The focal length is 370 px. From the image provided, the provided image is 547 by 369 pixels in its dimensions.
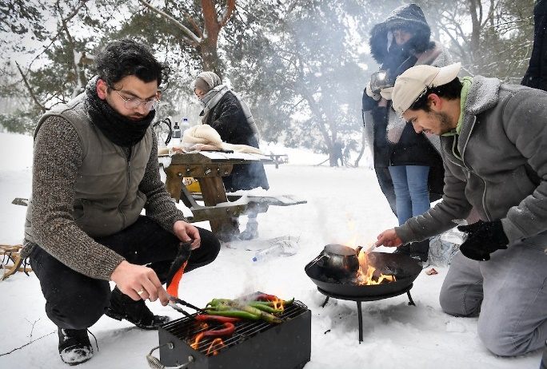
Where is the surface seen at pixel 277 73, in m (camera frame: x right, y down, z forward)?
(0.20, -6.18, 20.48)

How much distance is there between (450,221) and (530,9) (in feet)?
40.5

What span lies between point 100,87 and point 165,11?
1196cm

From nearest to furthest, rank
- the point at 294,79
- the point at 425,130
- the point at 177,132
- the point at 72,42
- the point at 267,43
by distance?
the point at 425,130, the point at 177,132, the point at 72,42, the point at 267,43, the point at 294,79

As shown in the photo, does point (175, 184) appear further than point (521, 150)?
Yes

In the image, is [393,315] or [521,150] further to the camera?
[393,315]

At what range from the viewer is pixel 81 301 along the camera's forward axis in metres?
1.93

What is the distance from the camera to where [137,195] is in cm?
263

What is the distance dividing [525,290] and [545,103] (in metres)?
1.08

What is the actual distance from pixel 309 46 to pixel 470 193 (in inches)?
732

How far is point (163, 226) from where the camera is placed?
2664 millimetres

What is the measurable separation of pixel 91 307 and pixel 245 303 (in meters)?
0.83

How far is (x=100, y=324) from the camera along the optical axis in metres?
2.69

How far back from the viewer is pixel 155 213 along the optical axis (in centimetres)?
270

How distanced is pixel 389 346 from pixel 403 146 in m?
2.05

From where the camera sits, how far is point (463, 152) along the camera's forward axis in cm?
234

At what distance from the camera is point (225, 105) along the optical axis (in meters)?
5.12

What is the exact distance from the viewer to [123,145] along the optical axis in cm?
226

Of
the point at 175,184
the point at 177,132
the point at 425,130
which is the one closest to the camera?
the point at 425,130

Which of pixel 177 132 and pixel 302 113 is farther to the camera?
pixel 302 113

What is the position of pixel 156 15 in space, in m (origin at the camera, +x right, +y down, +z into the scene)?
(-3.97, -5.73, 12.42)

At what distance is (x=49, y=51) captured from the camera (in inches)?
522

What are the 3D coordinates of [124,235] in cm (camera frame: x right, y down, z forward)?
(-99, 34, 244)
